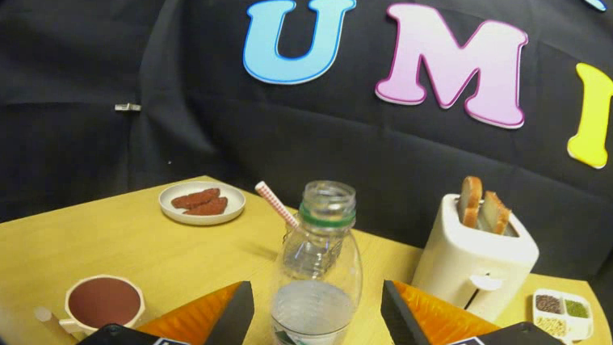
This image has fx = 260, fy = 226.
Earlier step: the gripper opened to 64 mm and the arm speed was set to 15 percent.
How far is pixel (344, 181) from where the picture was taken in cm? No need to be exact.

61

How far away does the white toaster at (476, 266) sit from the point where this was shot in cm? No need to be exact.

21

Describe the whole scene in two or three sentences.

A light wooden-looking table holds a clear bottle between two orange-and-black gripper fingers, with a cup, a plate of reddish-brown food, a white toaster with bread and a small sectioned dish around it. Behind the table hangs a black cloth decorated with large colourful letters.

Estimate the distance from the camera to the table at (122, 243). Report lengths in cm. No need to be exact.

39

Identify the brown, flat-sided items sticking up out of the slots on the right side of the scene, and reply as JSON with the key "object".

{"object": "slices of bread"}

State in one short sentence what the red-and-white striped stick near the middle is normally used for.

It looks like a straw, which is used for sipping drinks.

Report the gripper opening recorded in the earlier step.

64 mm

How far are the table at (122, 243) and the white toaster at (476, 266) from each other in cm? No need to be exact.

54

